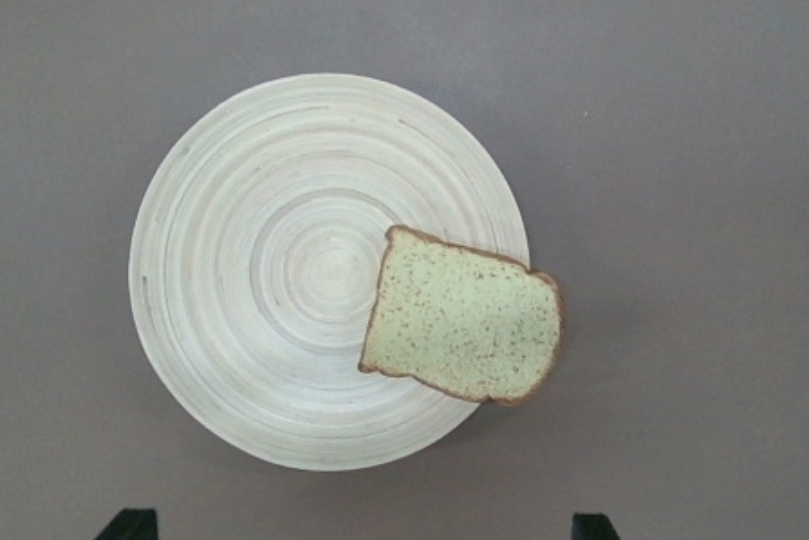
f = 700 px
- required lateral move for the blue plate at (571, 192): Not in the image.
